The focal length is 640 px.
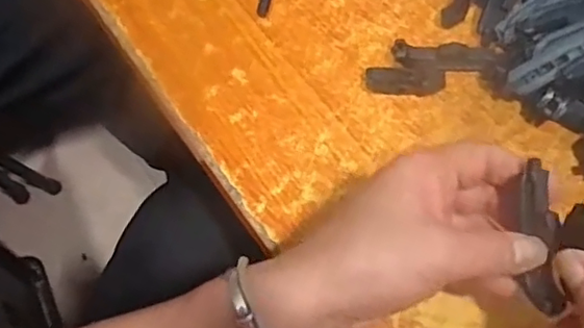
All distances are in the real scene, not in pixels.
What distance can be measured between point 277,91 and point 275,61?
0.02m

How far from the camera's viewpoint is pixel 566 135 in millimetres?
439

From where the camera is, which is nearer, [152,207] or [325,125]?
[325,125]

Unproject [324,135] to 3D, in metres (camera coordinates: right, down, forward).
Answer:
(0.021, -0.019, 0.432)

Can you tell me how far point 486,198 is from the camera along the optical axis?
35.0 centimetres

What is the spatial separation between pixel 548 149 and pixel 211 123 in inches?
8.82

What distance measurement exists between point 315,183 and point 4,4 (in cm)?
35.9

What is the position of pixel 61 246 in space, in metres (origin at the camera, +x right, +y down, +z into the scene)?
(-0.374, 0.134, 1.024)

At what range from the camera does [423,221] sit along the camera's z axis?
30.3cm

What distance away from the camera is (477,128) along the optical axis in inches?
17.21

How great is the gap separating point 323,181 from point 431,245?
12.8cm

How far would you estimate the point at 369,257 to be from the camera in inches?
11.66

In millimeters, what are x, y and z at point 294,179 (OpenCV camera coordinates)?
(1, 10, 418)

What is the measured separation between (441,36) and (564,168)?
12.5cm

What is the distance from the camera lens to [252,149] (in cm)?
42.8

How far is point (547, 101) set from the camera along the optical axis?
1.372 ft

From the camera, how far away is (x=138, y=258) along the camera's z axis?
0.53 metres

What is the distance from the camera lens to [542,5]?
17.53 inches

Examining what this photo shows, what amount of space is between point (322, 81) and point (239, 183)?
96 mm
